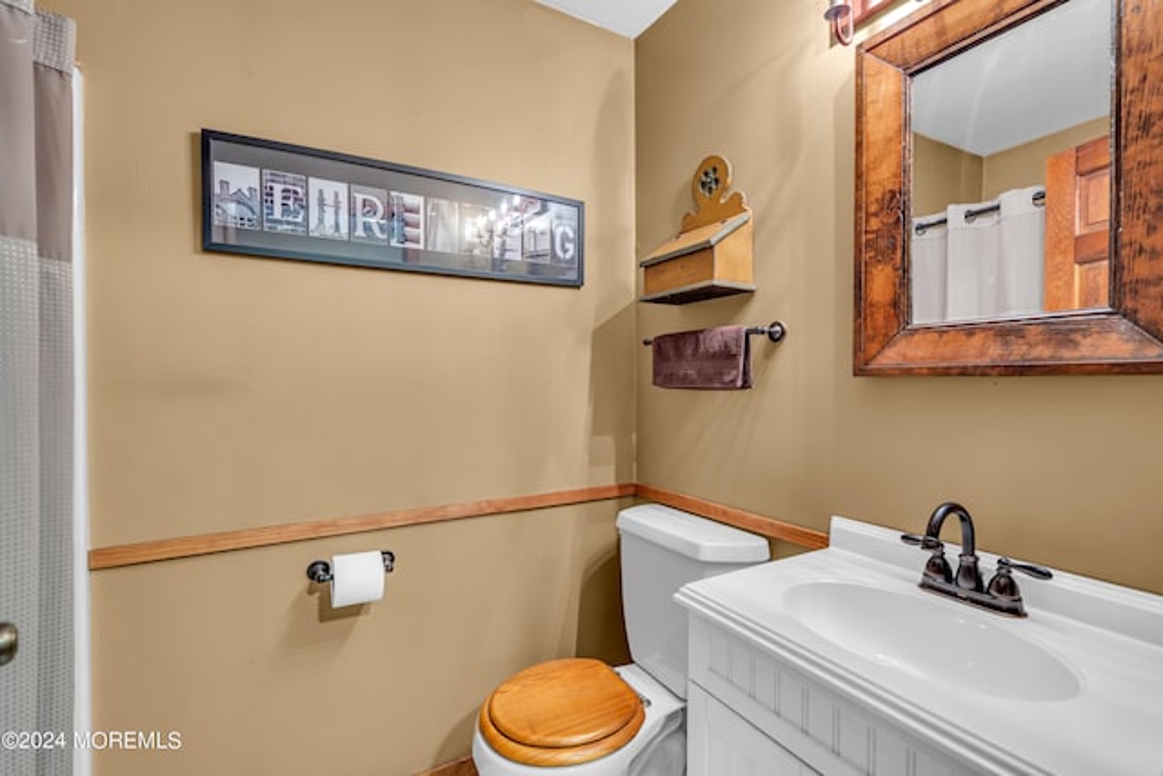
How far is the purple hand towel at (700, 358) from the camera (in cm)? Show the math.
Edge pixels: (651, 360), (750, 357)
True size: about 27.7 cm
Size in pixels = sqrt((750 - 651)^2 + (360 - 357)^2) = 99 px
Focal length: about 540 px
Depth = focal length * true size / size in pixels = 540 * 27.7 / 99 = 151.1 cm
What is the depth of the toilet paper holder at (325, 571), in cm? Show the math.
Edge pixels: (305, 573), (395, 560)
True size: about 23.8 cm
Size in pixels = sqrt((395 - 305)^2 + (573 - 560)^2) = 91 px
Depth = focal length * true size / size in pixels = 540 * 23.8 / 91 = 141.2 cm
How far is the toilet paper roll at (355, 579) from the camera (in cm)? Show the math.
Edge pixels: (359, 552), (359, 605)
True size: about 13.8 cm
Size in pixels = 605 - 552 = 53 px
Depth = focal length * true size / size in pixels = 540 * 13.8 / 53 = 140.6 cm
